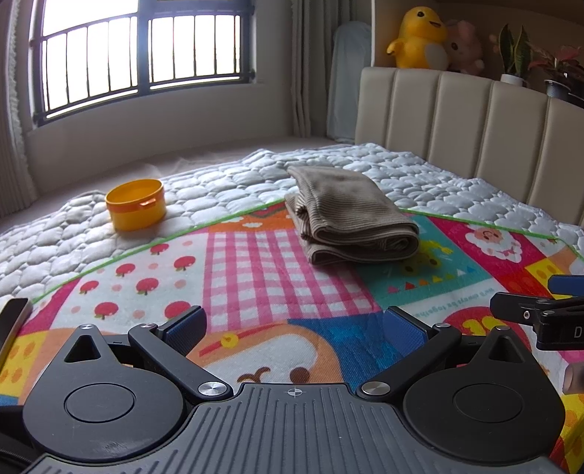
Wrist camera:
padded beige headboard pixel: (477, 127)
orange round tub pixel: (135, 204)
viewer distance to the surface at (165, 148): 139 cm
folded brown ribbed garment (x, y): (348, 215)
